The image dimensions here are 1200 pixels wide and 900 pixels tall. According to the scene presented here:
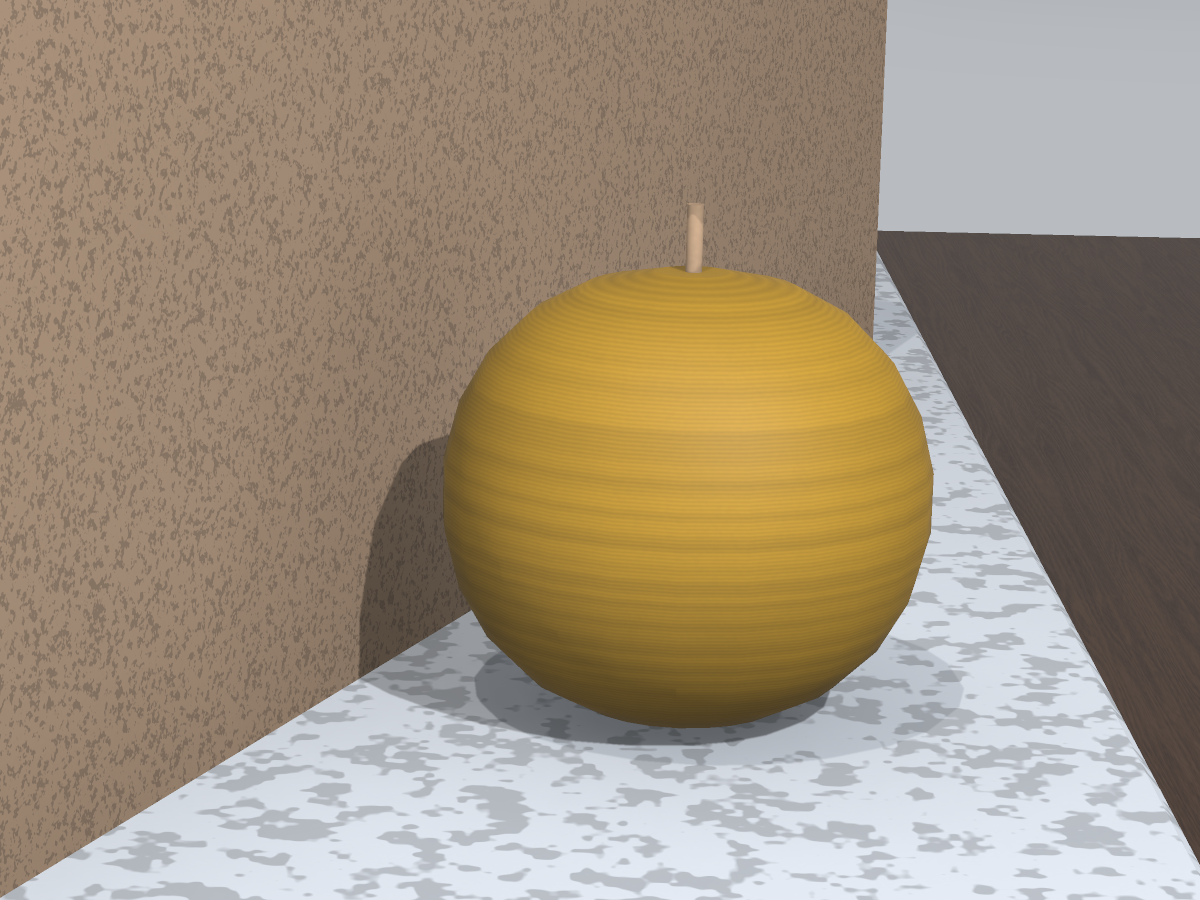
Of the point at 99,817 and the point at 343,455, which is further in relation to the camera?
the point at 343,455

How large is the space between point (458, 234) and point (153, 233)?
0.103 m

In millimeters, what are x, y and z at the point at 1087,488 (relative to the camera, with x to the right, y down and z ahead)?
(536, 42, 3464)

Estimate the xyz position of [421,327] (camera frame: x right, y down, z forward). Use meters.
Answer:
(-0.029, -0.020, 0.509)

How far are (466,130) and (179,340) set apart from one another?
0.099 m

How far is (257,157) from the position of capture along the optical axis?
17.68 inches

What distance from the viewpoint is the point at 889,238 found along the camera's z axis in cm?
517.5

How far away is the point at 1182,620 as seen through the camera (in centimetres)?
294.8

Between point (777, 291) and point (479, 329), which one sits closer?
point (777, 291)

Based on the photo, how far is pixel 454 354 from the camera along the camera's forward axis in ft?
1.714

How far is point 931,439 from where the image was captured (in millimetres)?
682

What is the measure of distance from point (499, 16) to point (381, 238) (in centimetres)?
5.5

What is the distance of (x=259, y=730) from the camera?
0.468 m

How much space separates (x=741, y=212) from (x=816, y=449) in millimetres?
213

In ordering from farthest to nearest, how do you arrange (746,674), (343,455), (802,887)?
(343,455) → (746,674) → (802,887)

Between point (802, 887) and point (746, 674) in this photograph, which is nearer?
point (802, 887)

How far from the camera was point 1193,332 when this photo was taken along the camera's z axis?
4.406 m

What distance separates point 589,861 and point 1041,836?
6.4cm

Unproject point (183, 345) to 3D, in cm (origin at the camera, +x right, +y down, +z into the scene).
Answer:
(-5.7, -1.4, 43.4)

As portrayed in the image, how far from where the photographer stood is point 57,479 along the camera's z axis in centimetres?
40.6

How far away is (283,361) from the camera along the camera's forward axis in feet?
1.520

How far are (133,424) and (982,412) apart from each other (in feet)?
11.360

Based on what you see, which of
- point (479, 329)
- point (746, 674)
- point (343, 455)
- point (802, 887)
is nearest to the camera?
point (802, 887)
